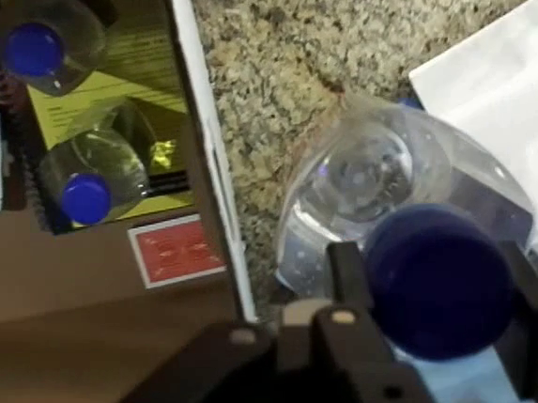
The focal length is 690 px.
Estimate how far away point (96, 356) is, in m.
0.594
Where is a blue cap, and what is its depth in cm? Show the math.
Pixel: (439, 280)
Edge pixels: (429, 205), (452, 357)
Size in pixels = sqrt((452 - 429)^2 + (357 - 205)^2) = 154 px
Physical size ≈ 3.5 cm
Distance from the camera = focal length * physical size / size in pixels = 690 * 3.5 / 154 = 15.7 cm
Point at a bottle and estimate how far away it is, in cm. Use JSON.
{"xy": [48, 40], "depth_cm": 39.4}
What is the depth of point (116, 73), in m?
0.573
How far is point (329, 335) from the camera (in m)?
0.123
